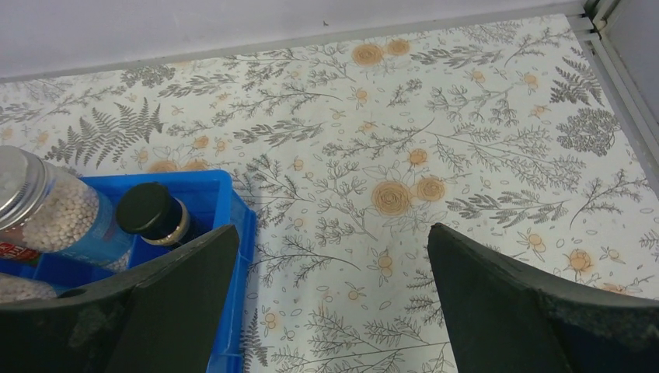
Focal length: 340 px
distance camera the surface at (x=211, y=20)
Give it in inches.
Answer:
17.7
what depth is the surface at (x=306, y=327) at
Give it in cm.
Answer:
29.8
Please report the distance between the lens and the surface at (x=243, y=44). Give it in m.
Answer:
0.481
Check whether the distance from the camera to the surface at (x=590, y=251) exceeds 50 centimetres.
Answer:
no
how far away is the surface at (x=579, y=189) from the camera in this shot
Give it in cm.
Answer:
32.3
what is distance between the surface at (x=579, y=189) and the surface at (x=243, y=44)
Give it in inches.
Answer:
17.8
